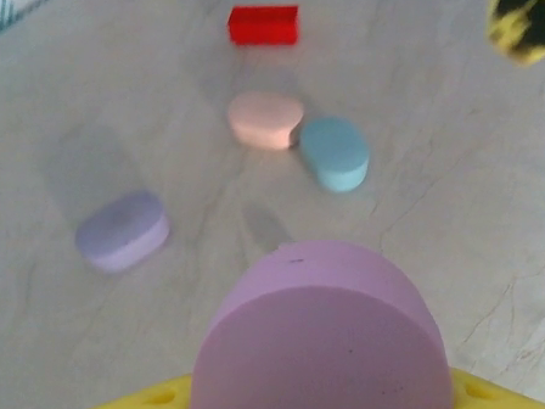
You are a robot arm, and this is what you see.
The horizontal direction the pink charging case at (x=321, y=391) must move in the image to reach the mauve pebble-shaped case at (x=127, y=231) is left.
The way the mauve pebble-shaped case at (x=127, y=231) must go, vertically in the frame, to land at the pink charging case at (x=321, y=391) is down.
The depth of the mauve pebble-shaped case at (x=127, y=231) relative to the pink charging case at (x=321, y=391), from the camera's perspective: farther.
